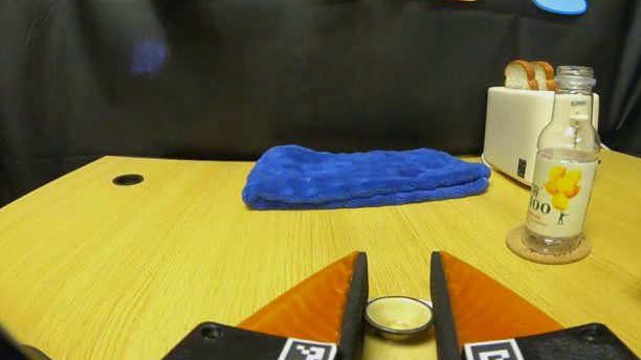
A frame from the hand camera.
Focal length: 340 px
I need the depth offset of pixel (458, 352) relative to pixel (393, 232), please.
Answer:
-0.273 m
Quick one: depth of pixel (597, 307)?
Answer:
0.170 m
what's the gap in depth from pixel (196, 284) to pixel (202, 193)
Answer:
0.206 m
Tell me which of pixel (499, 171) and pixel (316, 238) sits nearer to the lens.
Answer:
pixel (316, 238)
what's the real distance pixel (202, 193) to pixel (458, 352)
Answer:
0.439 m
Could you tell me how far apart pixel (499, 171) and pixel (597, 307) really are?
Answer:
0.384 m
